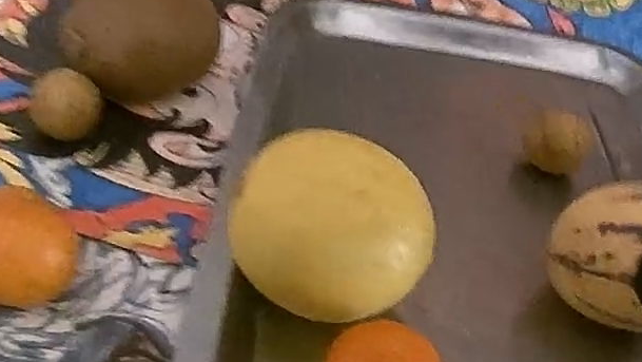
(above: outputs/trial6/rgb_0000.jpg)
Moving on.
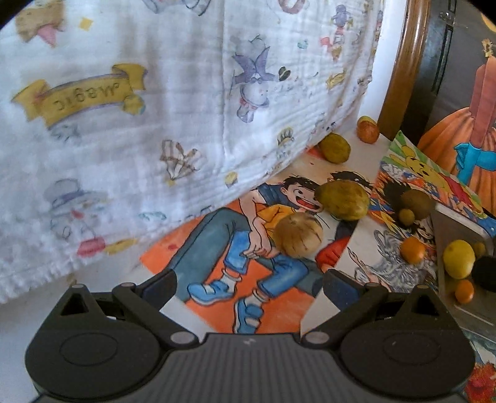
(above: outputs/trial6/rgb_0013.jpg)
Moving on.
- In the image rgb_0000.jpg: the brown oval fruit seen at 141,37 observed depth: 0.288m
